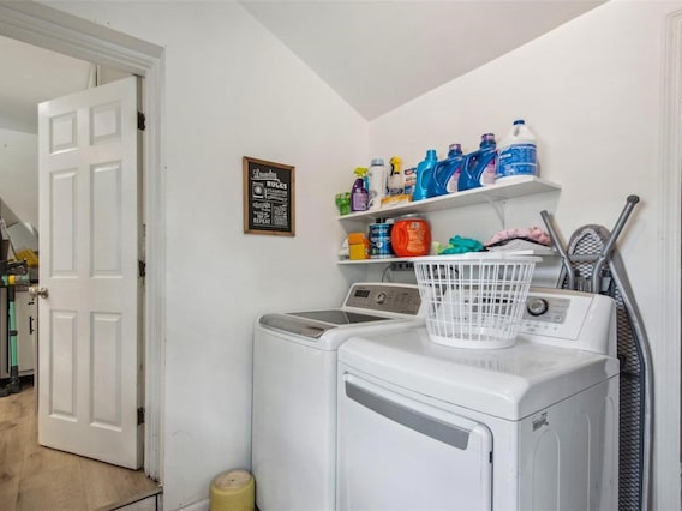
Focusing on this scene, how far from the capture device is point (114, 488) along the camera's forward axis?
5.44 feet

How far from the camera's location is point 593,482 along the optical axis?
3.32ft

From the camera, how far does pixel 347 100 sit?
2.29 meters

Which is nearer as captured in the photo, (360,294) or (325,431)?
(325,431)

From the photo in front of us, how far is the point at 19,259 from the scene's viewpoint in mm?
3260

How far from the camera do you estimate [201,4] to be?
1.74 m

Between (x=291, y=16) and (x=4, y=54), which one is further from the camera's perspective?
(x=4, y=54)

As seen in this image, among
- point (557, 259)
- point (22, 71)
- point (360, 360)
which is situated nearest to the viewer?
point (360, 360)

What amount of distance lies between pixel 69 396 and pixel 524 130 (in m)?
2.66

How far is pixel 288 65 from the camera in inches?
81.0

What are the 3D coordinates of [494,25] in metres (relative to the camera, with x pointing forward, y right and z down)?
(1.56, 0.68, -1.01)

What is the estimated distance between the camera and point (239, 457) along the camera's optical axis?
1.80 metres

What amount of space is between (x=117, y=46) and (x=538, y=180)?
6.20 ft

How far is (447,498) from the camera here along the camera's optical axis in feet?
2.82

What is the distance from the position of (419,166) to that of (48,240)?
6.98 ft

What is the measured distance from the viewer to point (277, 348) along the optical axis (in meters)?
1.58

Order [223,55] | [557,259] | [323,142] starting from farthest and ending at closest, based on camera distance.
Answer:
[323,142] > [223,55] > [557,259]

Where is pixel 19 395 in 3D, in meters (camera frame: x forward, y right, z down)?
(3.00, -2.64, 1.15)

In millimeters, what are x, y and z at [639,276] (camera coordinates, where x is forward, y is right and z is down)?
(1246, 1064, 75)

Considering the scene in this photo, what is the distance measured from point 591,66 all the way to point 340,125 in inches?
52.7

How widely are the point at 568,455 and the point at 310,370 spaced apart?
2.74 ft

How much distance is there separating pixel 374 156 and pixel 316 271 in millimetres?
878

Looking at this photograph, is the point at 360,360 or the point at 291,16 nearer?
the point at 360,360
